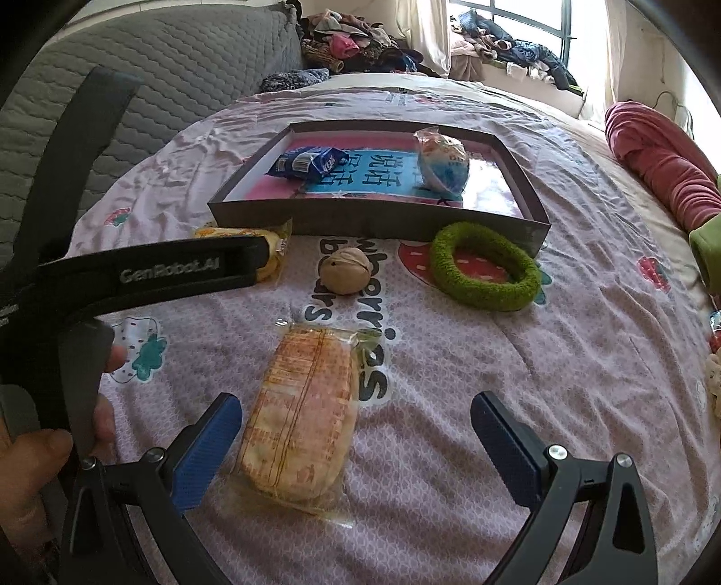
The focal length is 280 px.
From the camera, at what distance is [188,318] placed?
17.2 cm

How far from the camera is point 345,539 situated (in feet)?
0.290

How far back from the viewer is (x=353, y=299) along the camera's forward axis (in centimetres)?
18.1

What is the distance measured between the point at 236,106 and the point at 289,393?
2.823ft

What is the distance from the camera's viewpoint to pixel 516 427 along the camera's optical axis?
0.256 ft

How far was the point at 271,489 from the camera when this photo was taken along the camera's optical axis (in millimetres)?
86

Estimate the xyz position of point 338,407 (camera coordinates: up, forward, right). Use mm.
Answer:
(-37, 108, -8)

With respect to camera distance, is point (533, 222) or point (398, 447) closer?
point (398, 447)

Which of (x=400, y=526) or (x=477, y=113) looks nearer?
(x=400, y=526)

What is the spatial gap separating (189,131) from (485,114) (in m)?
0.703

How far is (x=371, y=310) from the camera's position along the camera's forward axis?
6.75 inches

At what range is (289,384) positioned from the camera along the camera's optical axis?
0.115m

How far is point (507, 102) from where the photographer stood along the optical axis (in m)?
0.709

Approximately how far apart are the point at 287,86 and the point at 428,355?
1226mm

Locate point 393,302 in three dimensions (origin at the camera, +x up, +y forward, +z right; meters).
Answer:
(0.008, 0.175, 0.023)

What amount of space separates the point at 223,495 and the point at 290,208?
0.672 feet

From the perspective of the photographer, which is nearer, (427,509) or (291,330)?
(427,509)

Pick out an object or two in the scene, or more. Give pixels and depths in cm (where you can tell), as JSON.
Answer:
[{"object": "orange cracker pack", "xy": [299, 413], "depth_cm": 10.5}, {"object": "green ring", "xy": [485, 266]}, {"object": "round wrapped snack", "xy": [444, 162], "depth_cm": 21.6}, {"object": "blue snack packet", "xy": [311, 162], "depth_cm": 25.4}, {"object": "yellow bread pack", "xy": [275, 251]}, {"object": "walnut", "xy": [345, 269], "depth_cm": 17.4}]
